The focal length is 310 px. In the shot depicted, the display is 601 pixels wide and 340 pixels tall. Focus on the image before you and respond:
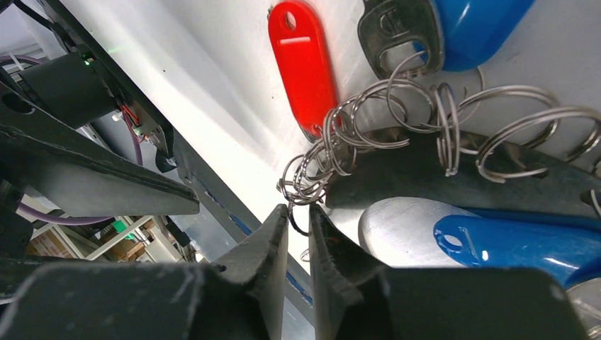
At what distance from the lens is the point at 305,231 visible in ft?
0.62

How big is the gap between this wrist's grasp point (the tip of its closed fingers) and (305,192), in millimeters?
9

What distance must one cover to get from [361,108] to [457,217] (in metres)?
0.05

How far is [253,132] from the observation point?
164mm

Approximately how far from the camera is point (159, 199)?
5.70 inches

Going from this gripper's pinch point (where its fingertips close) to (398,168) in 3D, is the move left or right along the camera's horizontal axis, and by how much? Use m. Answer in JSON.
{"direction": "right", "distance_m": 0.035}

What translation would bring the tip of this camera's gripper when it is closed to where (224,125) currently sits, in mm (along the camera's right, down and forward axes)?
(-45, -46, 35)

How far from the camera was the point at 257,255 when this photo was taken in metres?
0.08

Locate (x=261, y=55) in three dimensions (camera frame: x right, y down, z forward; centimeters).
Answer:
(-1.6, -4.6, 12.0)

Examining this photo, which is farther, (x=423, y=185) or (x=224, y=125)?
(x=224, y=125)

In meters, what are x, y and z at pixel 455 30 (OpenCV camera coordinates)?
(0.033, -0.030, 0.064)

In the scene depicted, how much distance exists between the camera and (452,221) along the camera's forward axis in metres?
0.10

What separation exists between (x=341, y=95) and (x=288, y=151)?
2.08 inches

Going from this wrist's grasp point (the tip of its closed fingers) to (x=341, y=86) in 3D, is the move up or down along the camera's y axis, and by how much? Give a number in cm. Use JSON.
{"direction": "up", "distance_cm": 4.6}

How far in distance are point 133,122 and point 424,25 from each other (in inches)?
13.26

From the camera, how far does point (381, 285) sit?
33 millimetres

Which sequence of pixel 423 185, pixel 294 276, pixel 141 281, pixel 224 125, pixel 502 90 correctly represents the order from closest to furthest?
pixel 141 281 → pixel 502 90 → pixel 423 185 → pixel 224 125 → pixel 294 276

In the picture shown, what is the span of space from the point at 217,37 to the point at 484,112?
110 millimetres

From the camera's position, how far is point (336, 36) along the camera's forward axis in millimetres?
90

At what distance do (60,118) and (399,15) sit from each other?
327 millimetres

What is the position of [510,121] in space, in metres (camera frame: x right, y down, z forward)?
(0.049, -0.012, 0.071)

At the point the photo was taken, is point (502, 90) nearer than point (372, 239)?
Yes

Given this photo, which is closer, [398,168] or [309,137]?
[398,168]

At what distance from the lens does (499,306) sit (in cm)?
3.0

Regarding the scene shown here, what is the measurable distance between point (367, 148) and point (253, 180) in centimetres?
11.2

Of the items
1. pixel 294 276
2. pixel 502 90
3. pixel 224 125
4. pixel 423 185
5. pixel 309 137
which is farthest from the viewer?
pixel 294 276

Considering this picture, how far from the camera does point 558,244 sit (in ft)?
0.25
